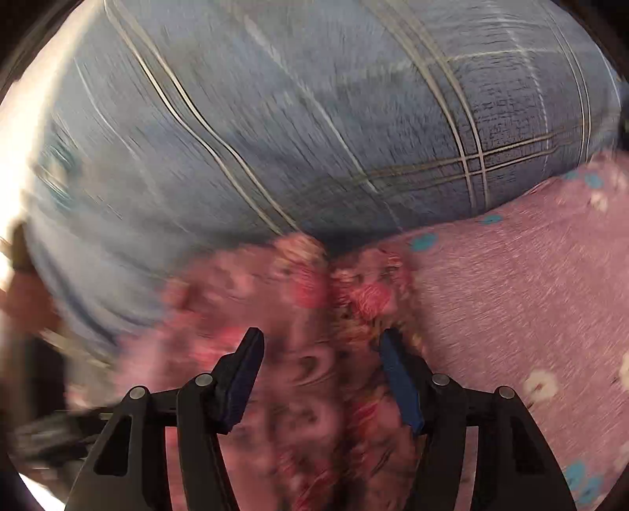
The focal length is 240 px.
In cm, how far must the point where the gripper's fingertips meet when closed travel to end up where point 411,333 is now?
6.3

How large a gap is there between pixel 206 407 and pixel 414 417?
0.07m

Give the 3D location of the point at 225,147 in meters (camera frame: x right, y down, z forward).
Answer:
(-0.071, -0.091, 0.157)

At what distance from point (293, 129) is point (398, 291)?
13.6 centimetres

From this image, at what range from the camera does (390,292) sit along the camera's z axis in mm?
167

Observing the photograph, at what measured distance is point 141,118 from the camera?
0.435 feet

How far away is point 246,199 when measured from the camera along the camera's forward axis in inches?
7.65

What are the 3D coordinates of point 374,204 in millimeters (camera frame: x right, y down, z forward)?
(45, -51, 190)

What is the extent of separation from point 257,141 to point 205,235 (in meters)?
0.12

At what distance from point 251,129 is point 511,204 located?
231 mm

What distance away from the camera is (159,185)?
0.593 ft

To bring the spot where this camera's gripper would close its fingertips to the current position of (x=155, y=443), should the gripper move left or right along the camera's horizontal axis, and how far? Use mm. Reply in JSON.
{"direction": "left", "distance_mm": 52}

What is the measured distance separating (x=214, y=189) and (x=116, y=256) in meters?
0.21

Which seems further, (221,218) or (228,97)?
(221,218)

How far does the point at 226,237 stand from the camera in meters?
0.23

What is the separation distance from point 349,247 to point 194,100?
183mm

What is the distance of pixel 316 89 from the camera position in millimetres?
125

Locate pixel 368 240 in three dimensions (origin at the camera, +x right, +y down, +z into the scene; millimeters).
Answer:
(45, -25, 217)

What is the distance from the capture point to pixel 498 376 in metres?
0.11

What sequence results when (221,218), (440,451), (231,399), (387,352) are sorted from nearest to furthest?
(440,451) < (231,399) < (387,352) < (221,218)

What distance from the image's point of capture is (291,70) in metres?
0.12

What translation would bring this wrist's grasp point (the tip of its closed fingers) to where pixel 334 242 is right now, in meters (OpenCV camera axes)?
(0.014, -0.060, 0.092)

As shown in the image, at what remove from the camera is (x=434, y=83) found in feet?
0.36

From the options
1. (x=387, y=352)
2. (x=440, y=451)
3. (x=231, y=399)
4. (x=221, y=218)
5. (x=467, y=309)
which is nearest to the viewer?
(x=440, y=451)

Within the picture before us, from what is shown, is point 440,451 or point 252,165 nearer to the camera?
point 440,451

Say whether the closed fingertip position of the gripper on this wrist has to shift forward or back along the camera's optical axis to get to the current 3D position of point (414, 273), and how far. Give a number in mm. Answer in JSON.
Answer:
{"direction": "forward", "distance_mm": 51}
